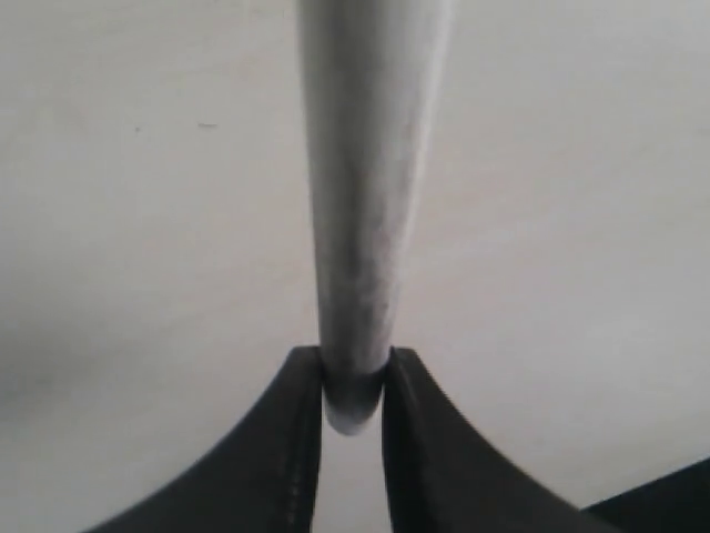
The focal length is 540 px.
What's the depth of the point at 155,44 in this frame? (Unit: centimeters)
13.0 centimeters.
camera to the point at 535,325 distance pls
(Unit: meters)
0.210 meters.
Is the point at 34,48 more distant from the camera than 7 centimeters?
Yep.
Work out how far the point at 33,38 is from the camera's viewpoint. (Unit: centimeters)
12.4 centimeters.
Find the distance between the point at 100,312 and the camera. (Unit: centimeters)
16.4 centimeters.
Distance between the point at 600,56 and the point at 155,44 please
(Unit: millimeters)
121 millimeters.
